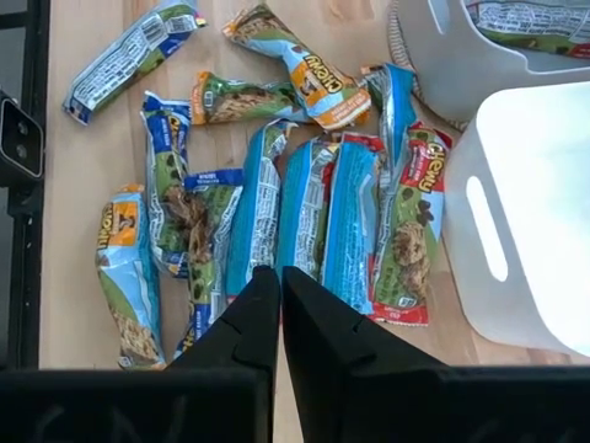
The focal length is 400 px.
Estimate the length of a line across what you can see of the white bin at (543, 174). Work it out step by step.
Actual size ≈ 13.6 cm
Edges: (543, 86), (543, 347)
Size in pixels = 347 − 86 = 261 px
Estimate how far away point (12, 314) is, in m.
0.262
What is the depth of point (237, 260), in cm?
24.5
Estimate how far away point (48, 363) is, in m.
0.250
